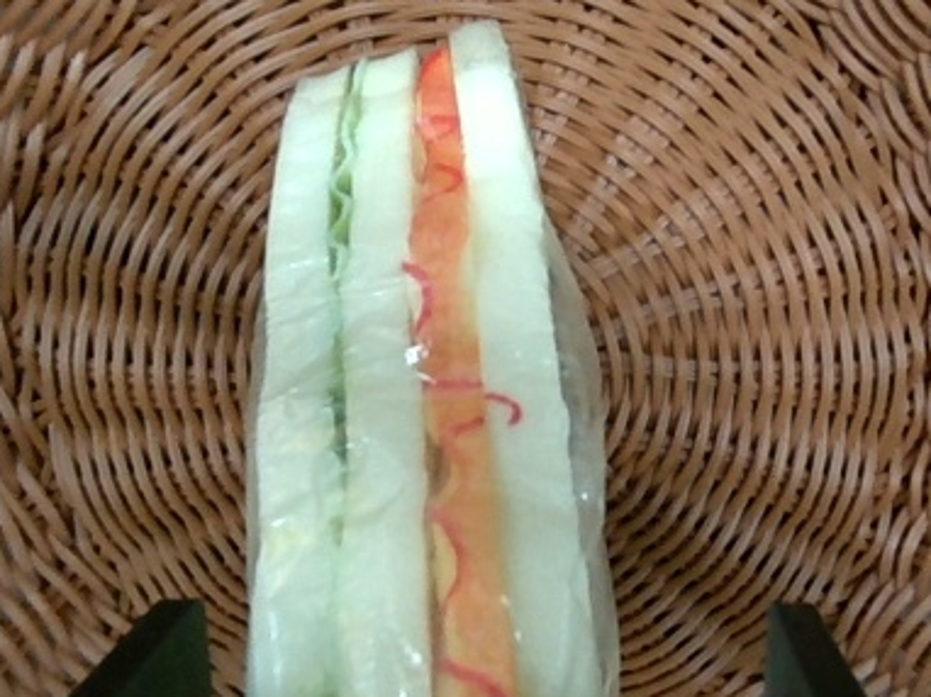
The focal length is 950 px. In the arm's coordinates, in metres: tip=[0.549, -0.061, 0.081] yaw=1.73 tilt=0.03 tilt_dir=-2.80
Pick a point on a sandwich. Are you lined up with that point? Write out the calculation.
Sandwich: at (425, 449)
Going straight down, the gripper lands at: (494, 617)
Offset right in the image ≈ -0.007 m
Offset up in the image ≈ 0.038 m
Image right, in the arm's axes = (cos(yaw), sin(yaw)) = (cos(1.73), sin(1.73)) = (-0.159, 0.987)
Image up, in the arm's axes = (-sin(yaw), cos(yaw)) = (-0.987, -0.159)
Move = offset right × image right + offset up × image up = -0.007 × (-0.159, 0.987) + 0.038 × (-0.987, -0.159) = (-0.036, -0.013) m
New position = tip + move = (0.549, -0.061) + (-0.036, -0.013) = (0.513, -0.074) m
Length of the move = √((-0.036)² + (-0.013)²) = 0.038 m
Lined up (within 0.02 m)? 0.038 ≥ 0.02, so no
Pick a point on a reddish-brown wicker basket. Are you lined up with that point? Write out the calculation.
Reddish-brown wicker basket: at (878, 205)
Going straight down, the gripper lands at: (494, 617)
Offset right in the image ≈ 0.086 m
Offset up in the image ≈ 0.068 m
Image right, in the arm's axes = (cos(yaw), sin(yaw)) = (cos(1.73), sin(1.73)) = (-0.159, 0.987)
Image up, in the arm's axes = (-sin(yaw), cos(yaw)) = (-0.987, -0.159)
Move = offset right × image right + offset up × image up = 0.086 × (-0.159, 0.987) + 0.068 × (-0.987, -0.159) = (-0.081, 0.074) m
New position = tip + move = (0.549, -0.061) + (-0.081, 0.074) = (0.468, 0.013) m
Length of the move = √((-0.081)² + 0.074²) = 0.110 m
Lined up (within 0.02 m)? 0.110 ≥ 0.02, so no
